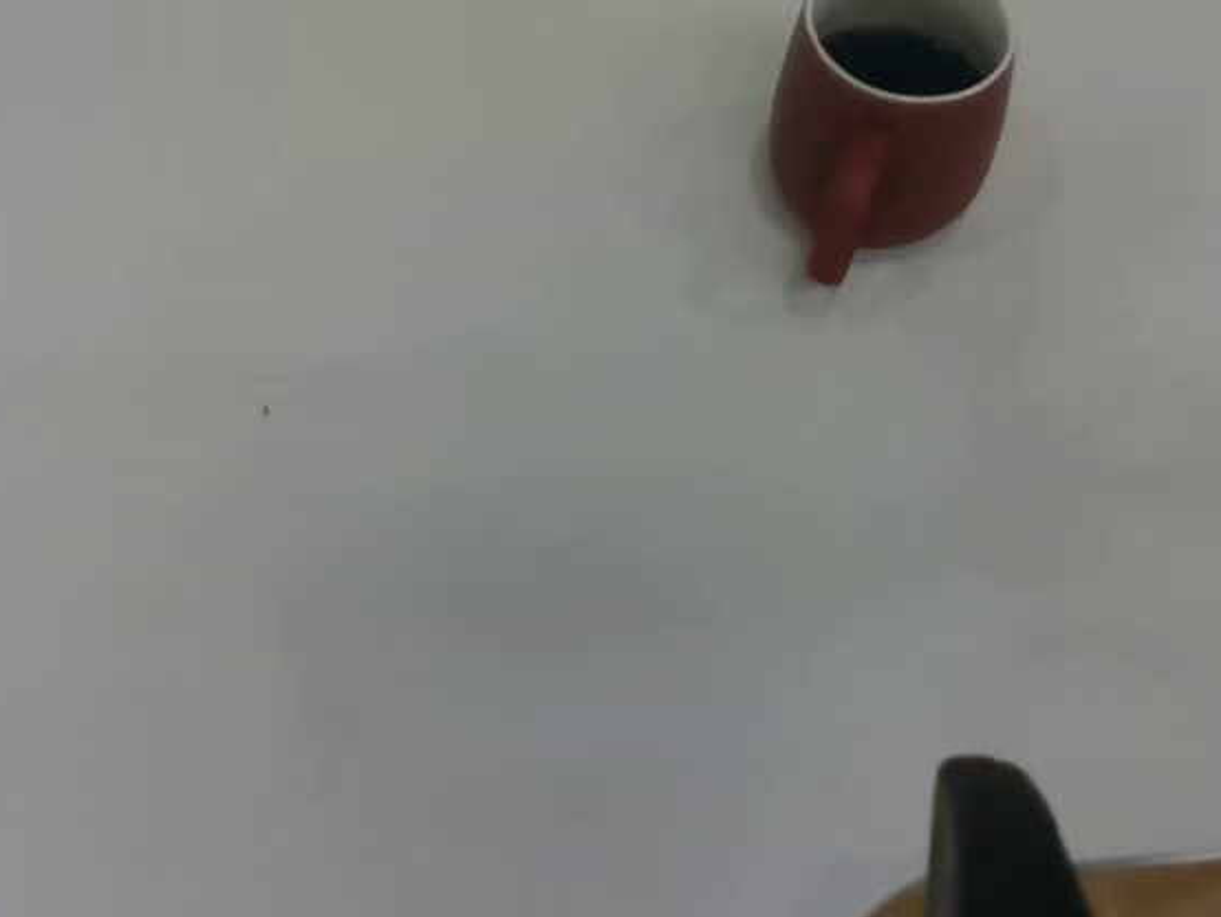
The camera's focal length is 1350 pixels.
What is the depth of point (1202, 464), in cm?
54.0
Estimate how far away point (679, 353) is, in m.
0.549
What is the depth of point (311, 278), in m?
0.555
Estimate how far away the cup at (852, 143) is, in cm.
54.7
